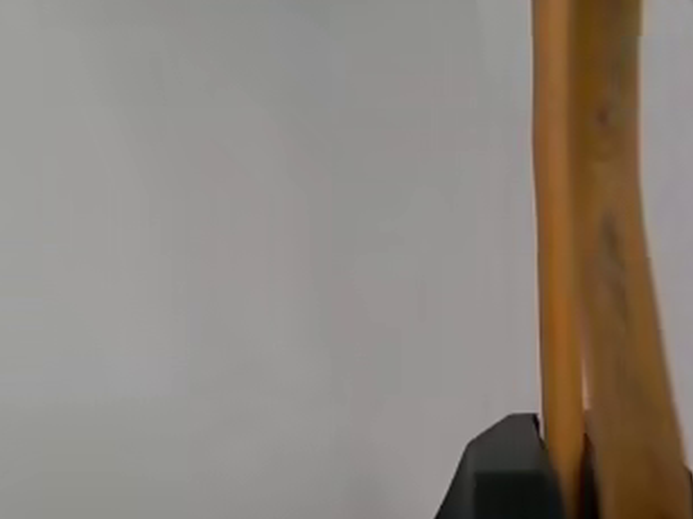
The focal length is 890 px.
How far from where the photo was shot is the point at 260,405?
160mm

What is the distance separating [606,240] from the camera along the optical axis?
0.063 metres

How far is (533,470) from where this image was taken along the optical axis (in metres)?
0.068

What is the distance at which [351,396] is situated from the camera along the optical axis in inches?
6.65

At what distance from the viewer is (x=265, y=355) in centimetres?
16.5
